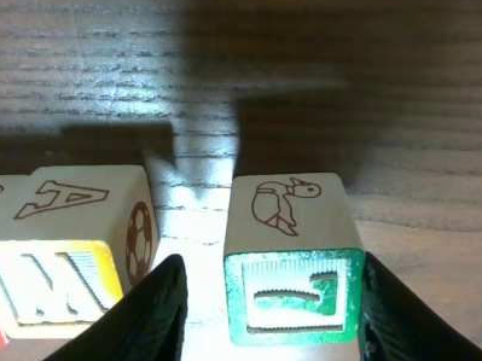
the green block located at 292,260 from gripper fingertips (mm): 19
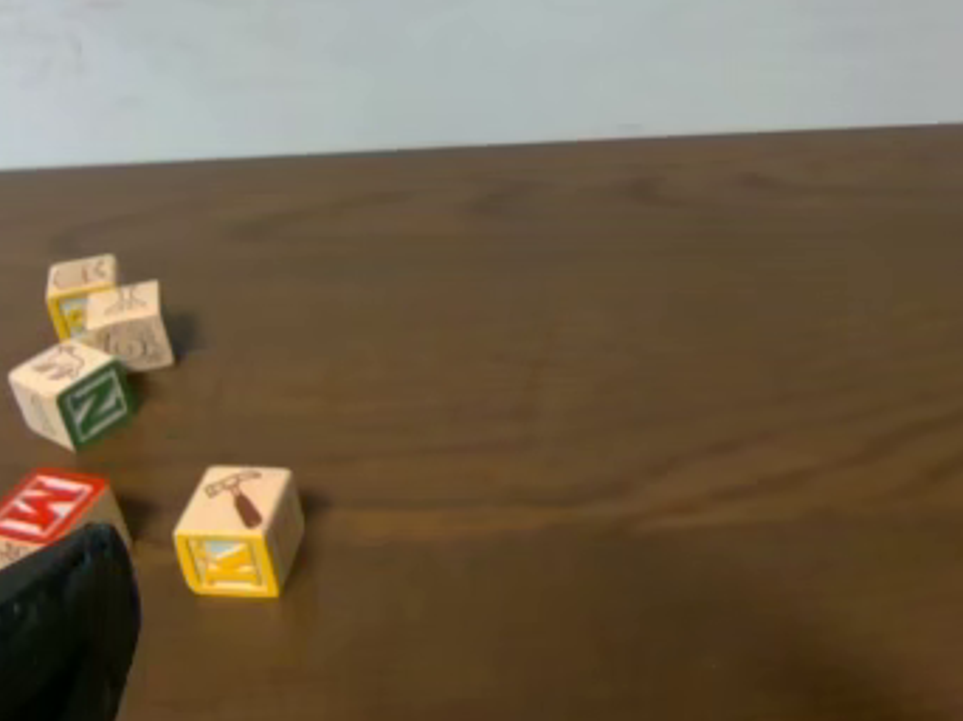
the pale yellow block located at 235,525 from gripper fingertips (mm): 226
